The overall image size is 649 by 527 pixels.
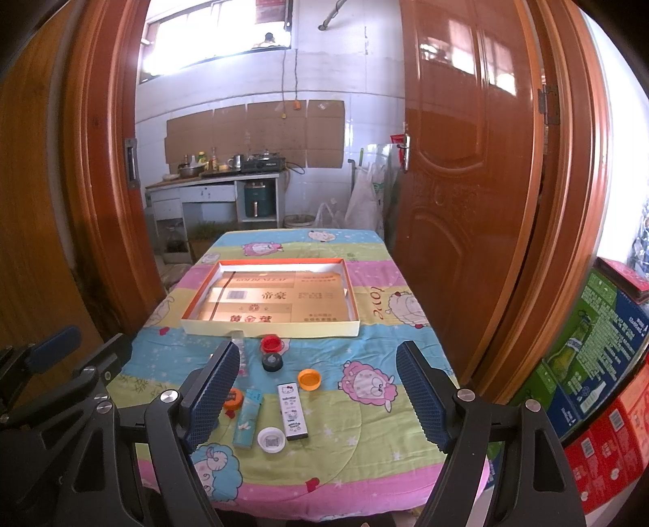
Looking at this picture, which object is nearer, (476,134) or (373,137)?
(476,134)

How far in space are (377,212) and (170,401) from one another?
1685 millimetres

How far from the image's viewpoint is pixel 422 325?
42.1cm

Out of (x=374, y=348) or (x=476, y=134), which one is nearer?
(x=374, y=348)

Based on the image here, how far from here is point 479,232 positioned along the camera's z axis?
1.958 feet

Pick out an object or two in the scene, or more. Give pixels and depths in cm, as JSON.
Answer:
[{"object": "black cap", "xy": [272, 361], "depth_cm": 33.6}, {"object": "white cartoon-print lighter", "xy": [292, 411], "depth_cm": 26.7}, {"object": "orange cap", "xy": [309, 379], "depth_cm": 32.0}, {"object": "kitchen counter", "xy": [211, 180], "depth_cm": 167.4}, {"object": "white cap", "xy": [271, 439], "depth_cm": 23.8}, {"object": "teal lighter", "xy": [248, 417], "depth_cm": 25.5}]

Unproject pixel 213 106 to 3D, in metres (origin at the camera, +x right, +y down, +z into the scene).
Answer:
(-1.023, -1.641, 1.830)

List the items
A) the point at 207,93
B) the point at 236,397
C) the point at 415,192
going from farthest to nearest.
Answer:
the point at 207,93, the point at 415,192, the point at 236,397

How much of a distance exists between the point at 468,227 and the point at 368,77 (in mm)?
2011

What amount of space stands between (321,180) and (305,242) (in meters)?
1.630

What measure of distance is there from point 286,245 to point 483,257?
0.570 metres

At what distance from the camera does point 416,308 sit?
46.6cm

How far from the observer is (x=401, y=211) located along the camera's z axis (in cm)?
121.2

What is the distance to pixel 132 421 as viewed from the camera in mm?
56

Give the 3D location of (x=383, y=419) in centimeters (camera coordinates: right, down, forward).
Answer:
(7.8, 17.3, 26.5)

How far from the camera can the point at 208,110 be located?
6.050ft

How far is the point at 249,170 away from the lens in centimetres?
168.1

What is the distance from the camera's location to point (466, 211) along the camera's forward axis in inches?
25.62
